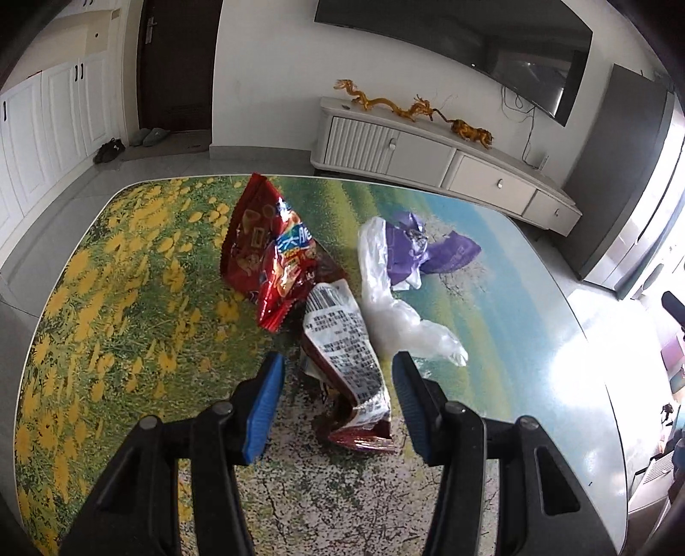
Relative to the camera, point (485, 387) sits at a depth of 16.0 centimetres.
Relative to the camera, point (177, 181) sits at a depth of 25.7 centimetres.
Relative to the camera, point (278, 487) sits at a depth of 10.2 centimetres.
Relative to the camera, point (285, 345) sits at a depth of 15.7 centimetres.
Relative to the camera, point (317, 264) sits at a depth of 16.9 centimetres.
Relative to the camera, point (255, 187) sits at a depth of 13.0 centimetres.
